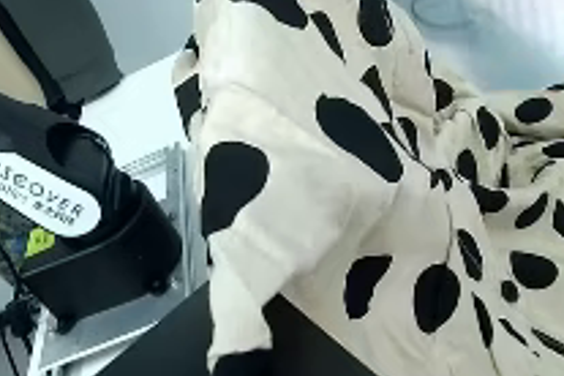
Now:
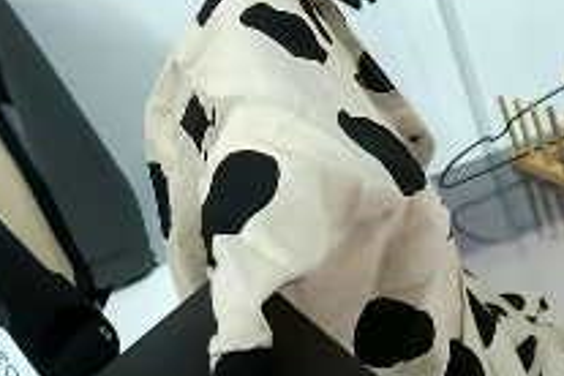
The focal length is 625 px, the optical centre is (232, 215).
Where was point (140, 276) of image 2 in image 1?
[108, 88]
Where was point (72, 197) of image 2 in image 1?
[29, 12]
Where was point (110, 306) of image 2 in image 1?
[84, 120]
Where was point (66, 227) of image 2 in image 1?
[29, 44]
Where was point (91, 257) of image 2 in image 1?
[59, 73]
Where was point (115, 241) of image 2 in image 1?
[80, 54]
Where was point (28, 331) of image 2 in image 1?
[45, 152]
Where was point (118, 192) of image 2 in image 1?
[75, 2]
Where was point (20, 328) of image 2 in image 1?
[38, 150]
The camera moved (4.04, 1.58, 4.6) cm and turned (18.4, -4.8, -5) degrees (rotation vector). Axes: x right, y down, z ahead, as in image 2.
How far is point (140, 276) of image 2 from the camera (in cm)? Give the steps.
Same point in image 1: (108, 88)
Lens distortion: small
With the camera's turn undone = (108, 88) rotated by (-18.4, 4.8, 5) degrees = (166, 283)
Disparity in x = 166 - 140 = 26 px
Pixels from centre = 166 - 232 = -66 px
Depth = (focal length * move right - pixels from centre * move ahead) / disparity = (625 * 4.04 - (-66) * 4.6) / 26 = (2525 - (-303.6)) / 26 = 2828.6 / 26 = 108.8 cm
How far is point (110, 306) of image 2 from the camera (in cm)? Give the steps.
Same point in image 1: (84, 120)
Lens distortion: small
With the camera's turn undone = (84, 120) rotated by (-18.4, 4.8, 5) degrees = (139, 312)
Disparity in x = 139 - 110 = 29 px
Pixels from centre = 139 - 232 = -93 px
Depth = (focal length * move right - pixels from centre * move ahead) / disparity = (625 * 4.04 - (-93) * 4.6) / 29 = (2525 - (-427.8)) / 29 = 2952.8 / 29 = 101.8 cm
